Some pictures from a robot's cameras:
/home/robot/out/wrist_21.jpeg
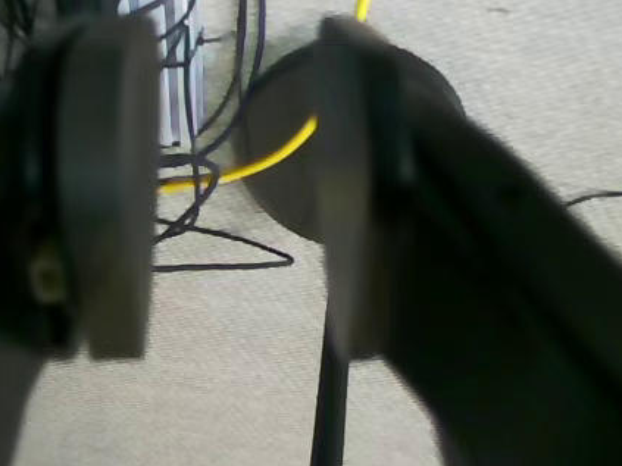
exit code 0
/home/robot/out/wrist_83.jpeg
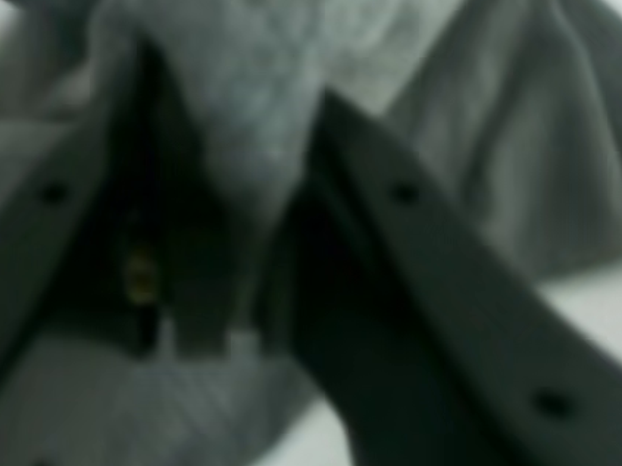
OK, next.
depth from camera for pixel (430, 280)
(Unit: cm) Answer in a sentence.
The depth is 7.4 cm.

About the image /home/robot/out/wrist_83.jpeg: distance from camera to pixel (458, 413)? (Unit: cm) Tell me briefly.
Roughly 6.6 cm.

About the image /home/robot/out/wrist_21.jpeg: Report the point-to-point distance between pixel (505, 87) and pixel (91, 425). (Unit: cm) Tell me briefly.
Close to 69.5 cm.

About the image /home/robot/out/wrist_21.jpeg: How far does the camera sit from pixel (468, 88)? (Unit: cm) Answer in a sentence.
The depth is 68.7 cm.

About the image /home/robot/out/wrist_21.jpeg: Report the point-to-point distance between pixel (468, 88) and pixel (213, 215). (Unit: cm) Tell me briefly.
About 28.1 cm apart.

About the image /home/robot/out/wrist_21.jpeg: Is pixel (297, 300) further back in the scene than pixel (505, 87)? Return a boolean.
True

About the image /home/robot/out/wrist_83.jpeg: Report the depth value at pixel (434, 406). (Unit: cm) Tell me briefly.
Depth: 7.1 cm.

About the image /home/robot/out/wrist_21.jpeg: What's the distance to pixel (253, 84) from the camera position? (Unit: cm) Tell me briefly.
Roughly 68.9 cm from the viewpoint.

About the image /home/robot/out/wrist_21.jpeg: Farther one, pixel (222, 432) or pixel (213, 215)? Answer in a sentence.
That's pixel (222, 432).

